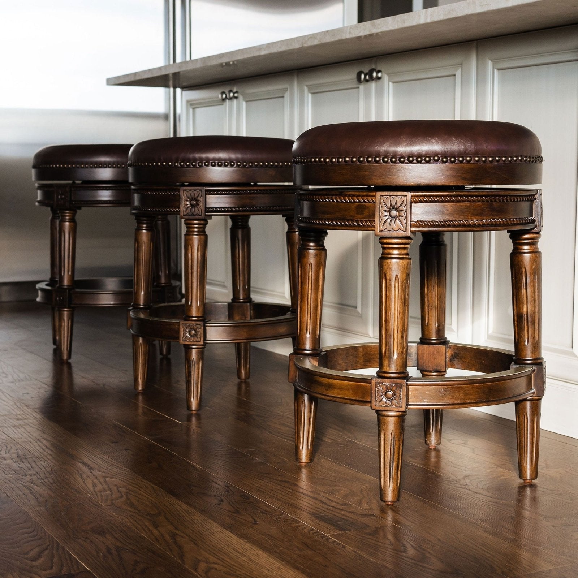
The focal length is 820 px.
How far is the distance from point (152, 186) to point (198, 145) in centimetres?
16

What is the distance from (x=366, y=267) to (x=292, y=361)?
68 centimetres

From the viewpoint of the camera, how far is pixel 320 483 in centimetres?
136

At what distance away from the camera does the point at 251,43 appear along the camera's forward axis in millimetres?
3553

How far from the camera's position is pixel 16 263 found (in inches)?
146

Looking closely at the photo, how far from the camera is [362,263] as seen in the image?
2.20m

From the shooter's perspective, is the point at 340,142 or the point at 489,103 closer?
the point at 340,142

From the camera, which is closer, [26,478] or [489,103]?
[26,478]

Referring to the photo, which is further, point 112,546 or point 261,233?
point 261,233

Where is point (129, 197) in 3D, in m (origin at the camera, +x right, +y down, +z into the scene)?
(-0.45, -0.26, 2.34)

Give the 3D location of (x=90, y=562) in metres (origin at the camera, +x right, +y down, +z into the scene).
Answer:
(-0.25, 0.35, 1.05)

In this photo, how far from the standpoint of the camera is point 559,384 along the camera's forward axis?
5.57 ft

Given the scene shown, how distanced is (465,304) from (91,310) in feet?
6.72

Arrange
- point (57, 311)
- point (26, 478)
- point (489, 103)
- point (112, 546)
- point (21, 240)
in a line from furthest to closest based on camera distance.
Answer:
point (21, 240) > point (57, 311) > point (489, 103) > point (26, 478) > point (112, 546)

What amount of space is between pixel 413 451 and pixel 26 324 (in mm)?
1976

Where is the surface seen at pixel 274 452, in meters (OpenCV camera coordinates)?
(-0.03, 0.31, 1.54)

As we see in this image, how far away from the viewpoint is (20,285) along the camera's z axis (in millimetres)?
3723

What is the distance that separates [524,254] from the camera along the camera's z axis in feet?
4.39

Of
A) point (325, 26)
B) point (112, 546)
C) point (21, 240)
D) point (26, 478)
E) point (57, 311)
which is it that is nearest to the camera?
point (112, 546)

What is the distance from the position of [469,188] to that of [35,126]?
9.51 feet

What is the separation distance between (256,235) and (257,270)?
0.11 m

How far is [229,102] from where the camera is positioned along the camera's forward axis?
2688mm

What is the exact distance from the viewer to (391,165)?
1.21 m
